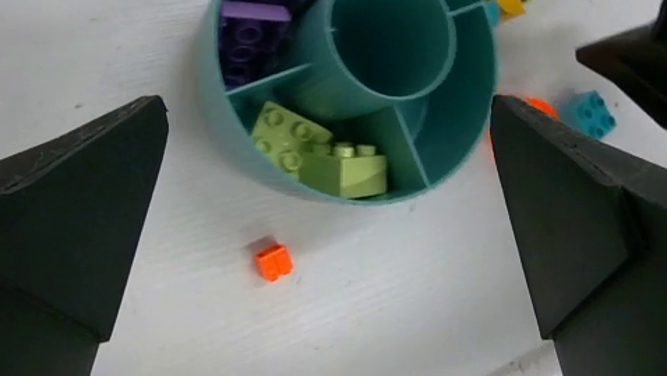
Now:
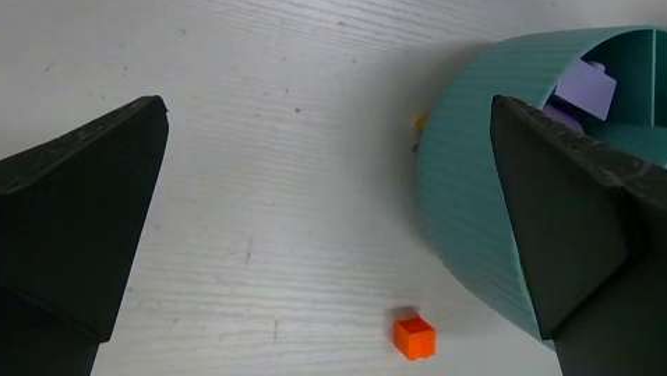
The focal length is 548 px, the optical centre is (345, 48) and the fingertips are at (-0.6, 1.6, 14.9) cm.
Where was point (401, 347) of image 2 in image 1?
[262, 273]
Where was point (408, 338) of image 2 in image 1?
[263, 261]
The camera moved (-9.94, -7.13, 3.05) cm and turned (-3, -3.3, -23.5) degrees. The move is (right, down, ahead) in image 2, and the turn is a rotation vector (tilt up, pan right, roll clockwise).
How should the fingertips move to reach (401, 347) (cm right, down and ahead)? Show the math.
In image 1: (262, 273)
Lens distortion: small
With the camera's turn undone = (262, 273) rotated by (3, 3.3, 23.5) degrees = (220, 195)
Parallax in x = 220 − 401 = -181 px
Pixels from centre = 220 − 345 = -125 px
Depth = (focal length × move right − pixels from centre × move ahead) / parallax = (548 × (-9.94) − (-125) × 3.05) / (-181) = (-5447.12 − (-381.25)) / (-181) = -5065.87 / (-181) = 28.0 cm
Right of the camera = (x − centre x) × depth / focal length = (401 − 345) × 28.0 / 548 = 2.9 cm
Down from the camera = (y − centre y) × depth / focal length = (347 − 48) × 28.0 / 548 = 15.3 cm
Offset = (right, down, depth) − fingertips = (2.9, 15.3, 28.0) − (-0.6, 1.6, 14.9) = (3.5, 13.7, 13.1) cm
Between the fingers? no
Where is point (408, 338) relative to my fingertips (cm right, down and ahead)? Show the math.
In image 1: (263, 261)
Lens distortion: small
With the camera's turn undone = (263, 261) rotated by (3, 3.3, 23.5) degrees = (225, 185)
Parallax in x = 225 − 408 = -183 px
Pixels from centre = 225 − 345 = -120 px
Depth = (focal length × move right − pixels from centre × move ahead) / parallax = (548 × (-9.94) − (-120) × 3.05) / (-183) = (-5447.12 − (-366)) / (-183) = -5081.12 / (-183) = 27.8 cm
Right of the camera ≈ 3.2 cm
Down from the camera ≈ 14.9 cm
Offset = (right, down, depth) − fingertips = (3.2, 14.9, 27.8) − (-0.6, 1.6, 14.9) = (3.8, 13.3, 12.9) cm
Between the fingers? no
